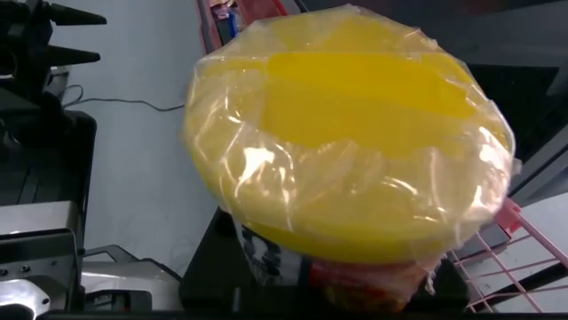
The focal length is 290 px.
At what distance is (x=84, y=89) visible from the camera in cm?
149.3

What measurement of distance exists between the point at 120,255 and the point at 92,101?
1002 mm

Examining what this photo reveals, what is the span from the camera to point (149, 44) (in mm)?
1706

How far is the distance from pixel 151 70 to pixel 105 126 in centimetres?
40.7

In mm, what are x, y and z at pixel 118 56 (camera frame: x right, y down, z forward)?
(-923, -588, 1644)

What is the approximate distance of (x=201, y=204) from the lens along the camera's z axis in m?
1.121

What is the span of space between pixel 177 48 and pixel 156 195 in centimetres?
95.9

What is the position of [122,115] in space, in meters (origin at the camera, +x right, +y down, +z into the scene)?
(-0.764, -0.216, 1.394)

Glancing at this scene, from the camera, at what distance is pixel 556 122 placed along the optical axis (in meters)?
0.289

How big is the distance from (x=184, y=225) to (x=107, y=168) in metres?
0.449

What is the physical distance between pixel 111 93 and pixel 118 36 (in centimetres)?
51.7

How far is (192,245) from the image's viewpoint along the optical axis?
40.63 inches

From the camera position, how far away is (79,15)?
0.449 m

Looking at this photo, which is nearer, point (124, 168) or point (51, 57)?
point (51, 57)

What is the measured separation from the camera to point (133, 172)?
3.958ft

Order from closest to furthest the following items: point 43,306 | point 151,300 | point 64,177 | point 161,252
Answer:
point 43,306 < point 64,177 < point 151,300 < point 161,252

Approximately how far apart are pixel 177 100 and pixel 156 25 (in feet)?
2.373

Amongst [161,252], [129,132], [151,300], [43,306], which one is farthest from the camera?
[129,132]

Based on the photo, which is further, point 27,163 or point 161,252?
point 161,252

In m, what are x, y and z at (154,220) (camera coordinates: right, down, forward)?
(-0.469, 0.227, 1.081)

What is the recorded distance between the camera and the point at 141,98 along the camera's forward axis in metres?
1.447

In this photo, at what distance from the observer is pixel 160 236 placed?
1.047m

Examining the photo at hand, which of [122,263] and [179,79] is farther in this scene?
[179,79]
